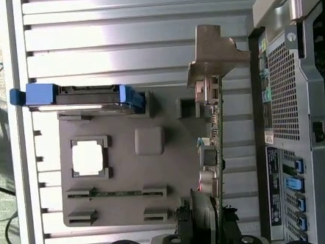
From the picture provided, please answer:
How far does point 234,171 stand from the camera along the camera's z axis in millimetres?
434

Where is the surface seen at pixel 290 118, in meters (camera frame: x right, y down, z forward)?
(0.144, -0.004, 0.313)

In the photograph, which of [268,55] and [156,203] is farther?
[156,203]

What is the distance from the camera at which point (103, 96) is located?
0.963ft

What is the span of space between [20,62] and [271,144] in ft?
1.280

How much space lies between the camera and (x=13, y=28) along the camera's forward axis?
467 millimetres

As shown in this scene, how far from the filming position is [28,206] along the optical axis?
460 millimetres

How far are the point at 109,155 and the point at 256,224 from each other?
24.8 centimetres

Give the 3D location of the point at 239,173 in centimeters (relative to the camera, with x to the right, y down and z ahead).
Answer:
(11.8, 7.9, 43.3)

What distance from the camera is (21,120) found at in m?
0.461

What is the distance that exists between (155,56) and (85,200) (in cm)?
23.5

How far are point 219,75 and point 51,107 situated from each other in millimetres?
209

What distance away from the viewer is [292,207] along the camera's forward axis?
377 mm

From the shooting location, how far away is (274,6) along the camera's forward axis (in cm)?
30.7

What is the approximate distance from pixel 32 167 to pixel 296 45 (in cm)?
40.3

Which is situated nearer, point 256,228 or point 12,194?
point 256,228

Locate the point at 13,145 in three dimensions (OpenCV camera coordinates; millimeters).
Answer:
(-225, 37, 458)

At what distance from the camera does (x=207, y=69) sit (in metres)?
0.138

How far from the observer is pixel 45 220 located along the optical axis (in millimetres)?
458

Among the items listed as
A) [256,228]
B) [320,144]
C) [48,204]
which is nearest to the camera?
[320,144]

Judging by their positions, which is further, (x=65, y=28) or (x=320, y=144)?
(x=65, y=28)

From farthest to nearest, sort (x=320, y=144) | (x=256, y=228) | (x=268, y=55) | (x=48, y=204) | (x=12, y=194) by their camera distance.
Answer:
(x=12, y=194), (x=48, y=204), (x=256, y=228), (x=268, y=55), (x=320, y=144)

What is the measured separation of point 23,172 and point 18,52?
183mm
